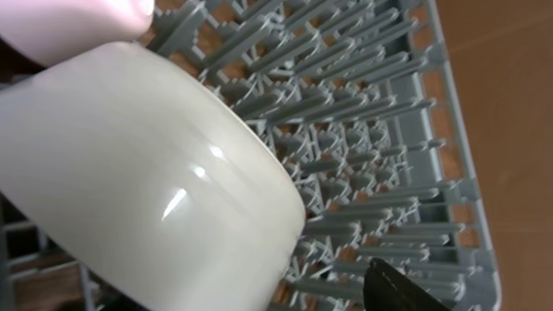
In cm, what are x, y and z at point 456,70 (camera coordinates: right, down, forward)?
(35.7, -16.8, 62.6)

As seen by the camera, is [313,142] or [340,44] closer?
[340,44]

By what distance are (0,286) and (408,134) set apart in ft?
1.47

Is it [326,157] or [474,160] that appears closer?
[326,157]

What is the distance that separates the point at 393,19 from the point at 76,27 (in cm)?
41.7

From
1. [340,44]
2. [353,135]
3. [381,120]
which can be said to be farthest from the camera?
[381,120]

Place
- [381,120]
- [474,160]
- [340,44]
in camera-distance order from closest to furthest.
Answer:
1. [340,44]
2. [381,120]
3. [474,160]

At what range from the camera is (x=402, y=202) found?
1.080 ft

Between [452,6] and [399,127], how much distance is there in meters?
0.35

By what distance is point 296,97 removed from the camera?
0.34 m

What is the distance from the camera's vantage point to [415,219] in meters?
0.45

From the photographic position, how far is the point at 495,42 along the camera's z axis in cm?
57.7

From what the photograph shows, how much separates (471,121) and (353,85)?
1.117ft

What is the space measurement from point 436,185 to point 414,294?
0.39m

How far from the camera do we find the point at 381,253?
0.34 metres

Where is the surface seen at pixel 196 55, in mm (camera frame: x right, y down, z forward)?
(-68, -86, 270)

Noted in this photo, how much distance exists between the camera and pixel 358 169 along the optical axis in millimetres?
377

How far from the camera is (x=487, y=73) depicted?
58.9 cm

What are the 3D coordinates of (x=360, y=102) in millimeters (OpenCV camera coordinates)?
(77, -48, 290)

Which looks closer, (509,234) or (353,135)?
(353,135)

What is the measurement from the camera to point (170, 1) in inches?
10.80

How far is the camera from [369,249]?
1.179 feet

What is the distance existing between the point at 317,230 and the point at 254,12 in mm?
211
